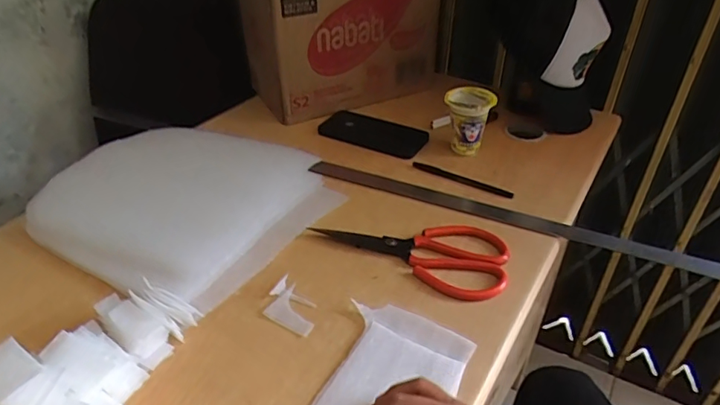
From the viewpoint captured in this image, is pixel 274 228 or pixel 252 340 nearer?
pixel 252 340

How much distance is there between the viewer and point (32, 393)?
344mm

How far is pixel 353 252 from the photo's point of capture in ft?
1.883

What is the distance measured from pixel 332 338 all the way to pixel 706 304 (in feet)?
3.357

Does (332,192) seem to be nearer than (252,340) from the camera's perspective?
No

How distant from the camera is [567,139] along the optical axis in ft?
2.617

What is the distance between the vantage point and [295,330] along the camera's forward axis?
486 millimetres

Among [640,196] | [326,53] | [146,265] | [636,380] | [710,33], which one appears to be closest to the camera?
[146,265]

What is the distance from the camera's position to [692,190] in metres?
1.006

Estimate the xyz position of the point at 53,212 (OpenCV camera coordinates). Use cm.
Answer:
(-35.6, 1.2, 58.3)

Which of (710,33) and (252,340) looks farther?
(710,33)

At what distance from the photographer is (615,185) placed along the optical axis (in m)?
1.079

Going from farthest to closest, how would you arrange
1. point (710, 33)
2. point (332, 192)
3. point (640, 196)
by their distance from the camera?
point (640, 196), point (710, 33), point (332, 192)

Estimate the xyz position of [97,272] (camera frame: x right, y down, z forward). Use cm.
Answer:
(-27.8, 7.4, 53.1)

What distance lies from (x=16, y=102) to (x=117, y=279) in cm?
50.3

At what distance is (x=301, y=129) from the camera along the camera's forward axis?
2.557 feet

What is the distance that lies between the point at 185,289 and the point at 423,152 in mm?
383

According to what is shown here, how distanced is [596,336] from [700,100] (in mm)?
746

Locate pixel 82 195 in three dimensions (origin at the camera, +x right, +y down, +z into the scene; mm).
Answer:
(-333, -8, 601)

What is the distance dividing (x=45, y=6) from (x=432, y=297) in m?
0.767

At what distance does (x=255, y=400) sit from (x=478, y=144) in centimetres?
48.1

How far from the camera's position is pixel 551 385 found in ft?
2.401

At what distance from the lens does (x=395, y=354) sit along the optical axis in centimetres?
45.9
